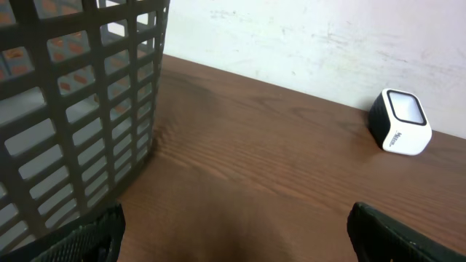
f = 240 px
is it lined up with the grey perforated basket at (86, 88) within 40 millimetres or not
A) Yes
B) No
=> B) No
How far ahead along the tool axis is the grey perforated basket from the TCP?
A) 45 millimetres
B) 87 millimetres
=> B) 87 millimetres
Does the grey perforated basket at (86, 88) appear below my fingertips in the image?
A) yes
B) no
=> B) no
